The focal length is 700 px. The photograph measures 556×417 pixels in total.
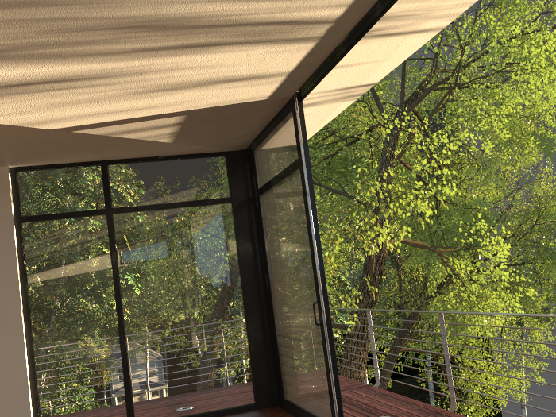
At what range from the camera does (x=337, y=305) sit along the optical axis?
130 ft

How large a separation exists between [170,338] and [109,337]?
1.78 ft

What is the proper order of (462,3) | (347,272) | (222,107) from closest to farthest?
(462,3) < (222,107) < (347,272)

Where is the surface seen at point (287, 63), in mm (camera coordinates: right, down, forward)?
(56, -860, 4162)

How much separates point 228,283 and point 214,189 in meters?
0.91

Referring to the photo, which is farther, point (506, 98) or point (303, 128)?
point (506, 98)

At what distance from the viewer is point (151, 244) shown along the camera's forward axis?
6.62 metres

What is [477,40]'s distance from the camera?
32.0ft

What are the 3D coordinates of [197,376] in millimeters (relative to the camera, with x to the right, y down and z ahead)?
(-746, 1555, 6558)

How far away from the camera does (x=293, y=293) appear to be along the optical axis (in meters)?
5.71

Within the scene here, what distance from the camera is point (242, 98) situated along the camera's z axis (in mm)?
4746

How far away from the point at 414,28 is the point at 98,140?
7.60 feet

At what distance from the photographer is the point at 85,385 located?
20.8 feet

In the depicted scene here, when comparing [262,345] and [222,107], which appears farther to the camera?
[262,345]

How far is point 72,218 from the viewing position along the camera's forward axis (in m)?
6.49

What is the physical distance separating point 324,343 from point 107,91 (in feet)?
7.62

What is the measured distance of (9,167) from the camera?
640 centimetres

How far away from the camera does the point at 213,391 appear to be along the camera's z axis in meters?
6.57

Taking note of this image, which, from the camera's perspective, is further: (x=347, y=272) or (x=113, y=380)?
(x=347, y=272)

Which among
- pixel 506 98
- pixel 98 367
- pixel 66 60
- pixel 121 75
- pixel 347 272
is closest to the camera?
pixel 66 60

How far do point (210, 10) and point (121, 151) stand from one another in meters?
3.11

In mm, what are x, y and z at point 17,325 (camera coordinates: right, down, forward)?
(-2232, 1005, 6173)

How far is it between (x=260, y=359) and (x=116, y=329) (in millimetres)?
1360
